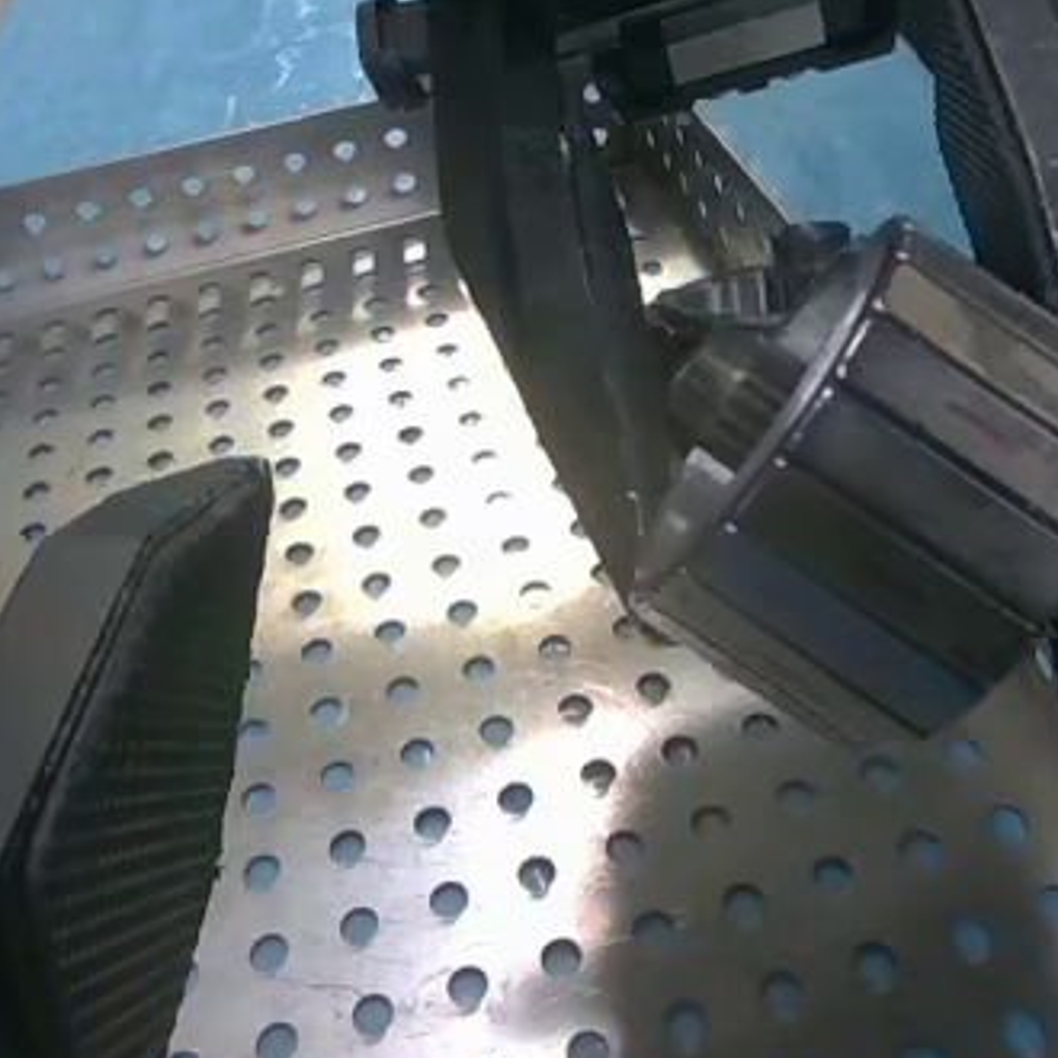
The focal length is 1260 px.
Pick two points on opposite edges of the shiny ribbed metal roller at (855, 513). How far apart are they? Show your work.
Real size ≈ 3.7 cm
Edge pixels: (748, 677), (1005, 286)
Size in pixels = √((1005 - 748)² + (677 - 286)²) = 468 px
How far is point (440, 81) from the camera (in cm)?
13.6
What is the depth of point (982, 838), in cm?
18.4
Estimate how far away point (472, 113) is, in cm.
13.0
